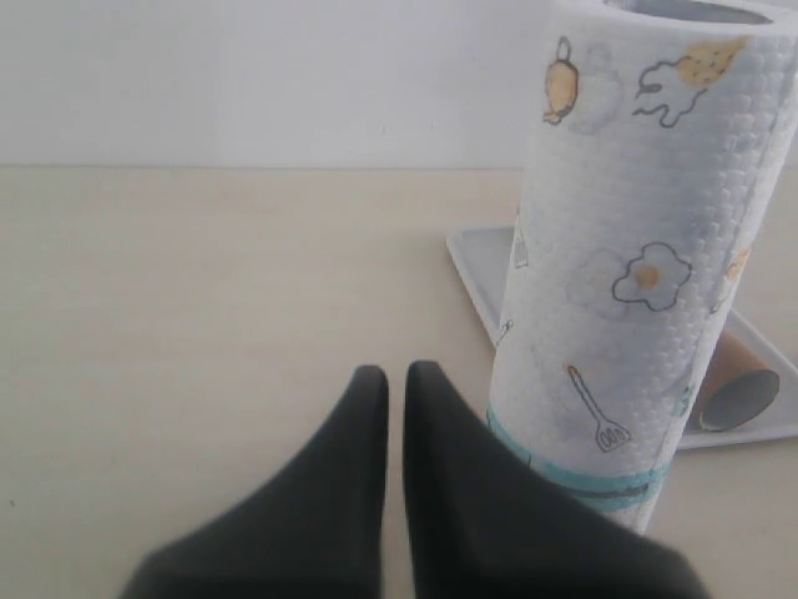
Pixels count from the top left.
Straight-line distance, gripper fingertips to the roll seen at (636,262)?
The gap is 0.108m.
